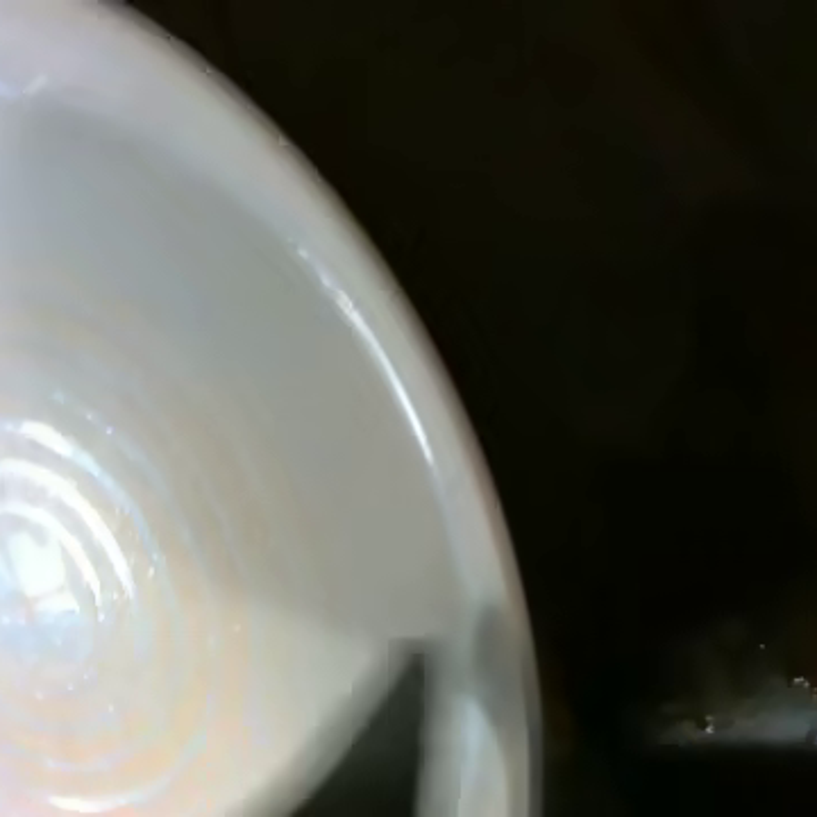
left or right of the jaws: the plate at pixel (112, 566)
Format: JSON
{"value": "left"}

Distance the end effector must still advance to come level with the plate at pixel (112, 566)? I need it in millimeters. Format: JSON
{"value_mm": 26}

